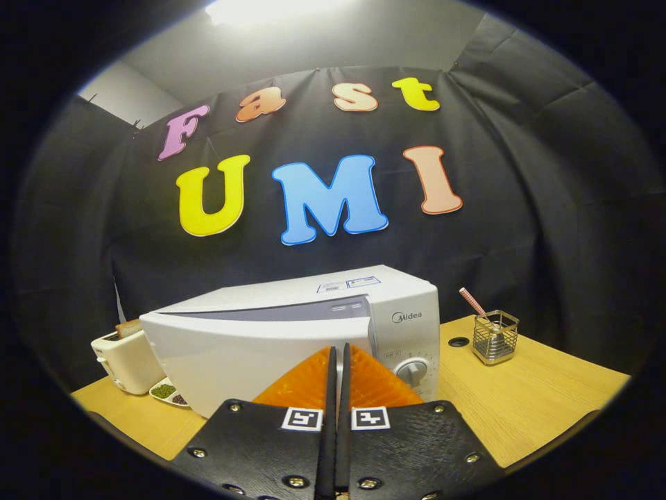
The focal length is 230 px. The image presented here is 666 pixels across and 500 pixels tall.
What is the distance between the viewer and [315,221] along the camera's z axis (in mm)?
694

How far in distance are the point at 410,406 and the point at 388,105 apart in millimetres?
1012

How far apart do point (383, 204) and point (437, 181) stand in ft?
0.722

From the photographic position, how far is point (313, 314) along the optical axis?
24.5cm

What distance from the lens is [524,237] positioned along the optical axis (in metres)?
0.569

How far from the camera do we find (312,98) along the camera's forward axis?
0.737 metres

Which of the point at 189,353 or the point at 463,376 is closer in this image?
the point at 189,353

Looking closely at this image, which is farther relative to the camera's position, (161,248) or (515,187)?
(161,248)

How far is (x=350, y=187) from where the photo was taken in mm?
695

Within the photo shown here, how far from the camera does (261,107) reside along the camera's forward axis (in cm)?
74.6

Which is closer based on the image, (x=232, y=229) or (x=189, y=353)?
(x=189, y=353)

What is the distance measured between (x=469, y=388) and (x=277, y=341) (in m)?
0.358

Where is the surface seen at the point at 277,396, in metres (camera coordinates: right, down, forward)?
(-0.026, 0.075, 0.079)

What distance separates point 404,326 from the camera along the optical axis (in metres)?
0.216

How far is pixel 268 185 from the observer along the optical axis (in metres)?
0.708

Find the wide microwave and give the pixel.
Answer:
(289, 332)

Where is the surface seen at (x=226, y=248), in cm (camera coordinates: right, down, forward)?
(-35.3, -0.9, 69.7)

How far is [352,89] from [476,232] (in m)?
0.830
